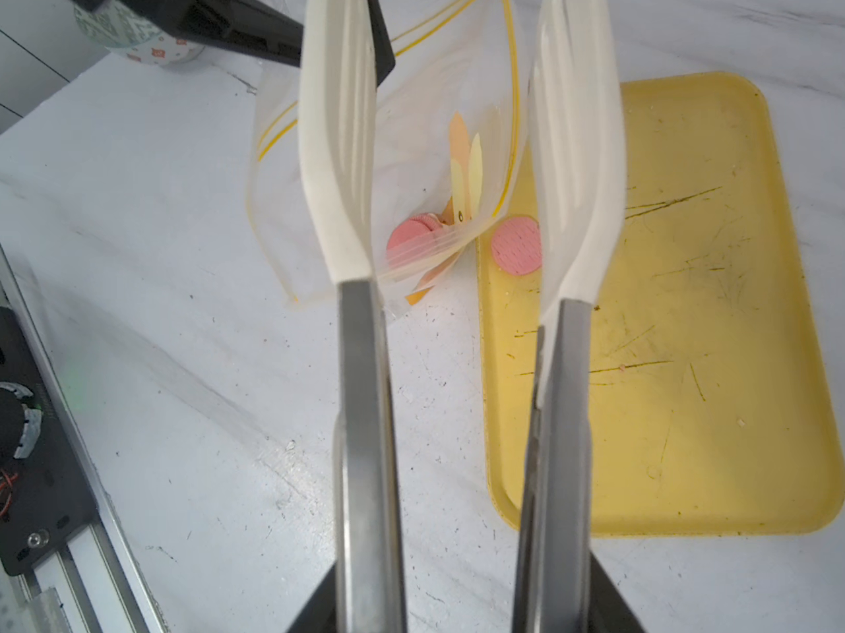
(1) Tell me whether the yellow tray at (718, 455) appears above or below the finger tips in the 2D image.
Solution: The yellow tray at (718, 455) appears above the finger tips in the 2D image.
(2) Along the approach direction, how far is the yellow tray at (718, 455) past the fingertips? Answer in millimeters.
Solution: Around 160 millimeters forward.
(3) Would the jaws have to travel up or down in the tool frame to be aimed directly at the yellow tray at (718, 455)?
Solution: It's down in the gripper's frame.
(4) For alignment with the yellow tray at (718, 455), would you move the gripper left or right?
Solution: Going by the photo, right.
